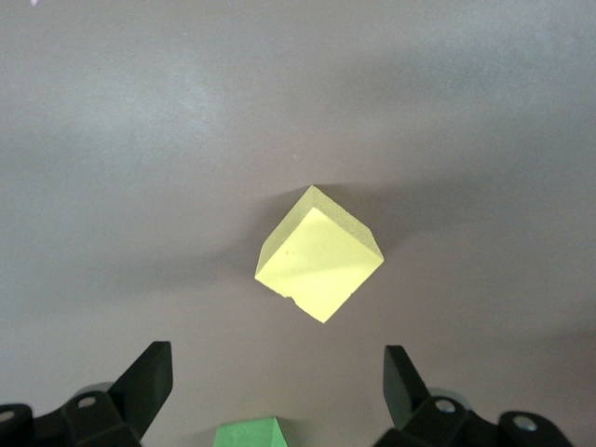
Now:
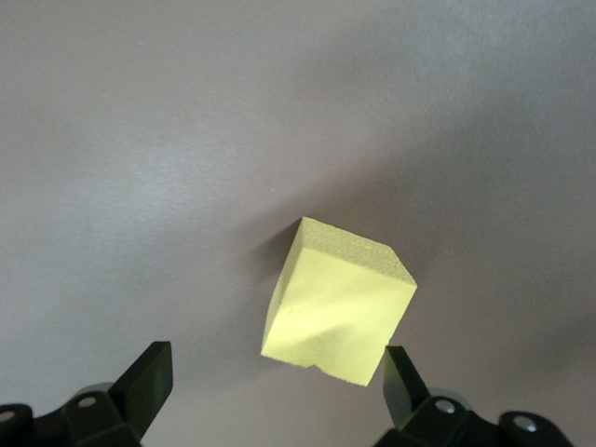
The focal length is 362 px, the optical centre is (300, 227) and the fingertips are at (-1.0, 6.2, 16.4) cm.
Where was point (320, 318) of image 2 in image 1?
[307, 263]
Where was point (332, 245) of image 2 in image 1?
[332, 213]
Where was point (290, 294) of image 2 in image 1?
[291, 239]
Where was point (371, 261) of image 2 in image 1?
[356, 233]
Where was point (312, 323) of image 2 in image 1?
[300, 265]
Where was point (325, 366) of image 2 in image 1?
[298, 300]
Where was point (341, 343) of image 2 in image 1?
[315, 286]
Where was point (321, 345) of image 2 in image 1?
[301, 283]
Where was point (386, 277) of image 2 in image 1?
[365, 247]
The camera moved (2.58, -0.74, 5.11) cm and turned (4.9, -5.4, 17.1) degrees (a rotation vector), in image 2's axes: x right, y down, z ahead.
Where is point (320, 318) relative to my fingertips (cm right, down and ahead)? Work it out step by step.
Match in image 1: (307, 263)
Lens distortion: small
Corrected for the turn = (307, 263) rotated by (-4.9, 5.4, -17.1) degrees = (356, 286)
Parallax in x = 356 - 320 = 36 px
Pixels from centre = 356 - 300 = 56 px
Depth = (focal length · move right - pixels from centre · move ahead) / parallax = (362 · 2.58 - 56 · 5.11) / 36 = (933.96 - 286.16) / 36 = 647.8 / 36 = 18.0 cm
Right of the camera = (x - centre x) · depth / focal length = (320 - 300) · 18.0 / 362 = 1.0 cm
Down from the camera = (y - centre y) · depth / focal length = (318 - 227) · 18.0 / 362 = 4.5 cm
Offset = (right, down, depth) - fingertips = (1.0, 4.5, 18.0) - (-1.0, 6.2, 16.4) = (2.0, -1.7, 1.6) cm
Between the fingers? no
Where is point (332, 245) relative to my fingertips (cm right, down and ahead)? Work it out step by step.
Match in image 1: (332, 213)
Lens distortion: small
Corrected for the turn = (332, 213) rotated by (-4.9, 5.4, -17.1) degrees = (365, 230)
Parallax in x = 365 - 332 = 33 px
Pixels from centre = 365 - 300 = 65 px
Depth = (focal length · move right - pixels from centre · move ahead) / parallax = (362 · 2.58 - 65 · 5.11) / 33 = (933.96 - 332.15) / 33 = 601.81 / 33 = 18.2 cm
Right of the camera = (x - centre x) · depth / focal length = (332 - 300) · 18.2 / 362 = 1.6 cm
Down from the camera = (y - centre y) · depth / focal length = (245 - 227) · 18.2 / 362 = 0.9 cm
Offset = (right, down, depth) - fingertips = (1.6, 0.9, 18.2) - (-1.0, 6.2, 16.4) = (2.6, -5.3, 1.8) cm
Between the fingers? no
